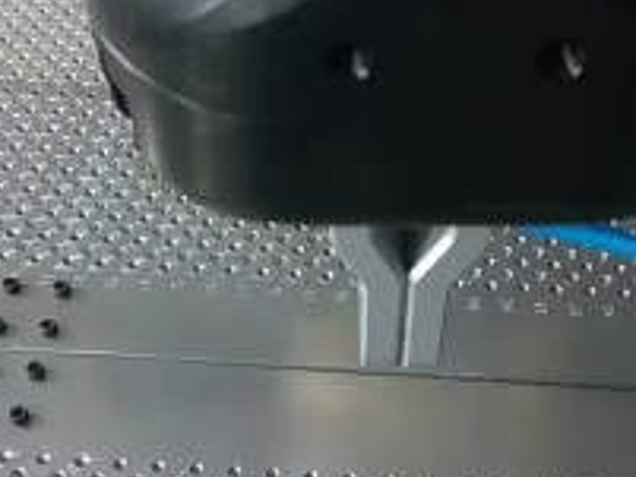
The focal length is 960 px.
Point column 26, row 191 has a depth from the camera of 25.0 inches.
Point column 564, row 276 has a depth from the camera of 23.2 inches.
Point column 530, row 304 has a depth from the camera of 22.6 inches.
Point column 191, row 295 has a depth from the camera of 22.6 inches.
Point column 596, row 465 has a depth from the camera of 19.6 inches.
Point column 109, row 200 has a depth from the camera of 24.9 inches.
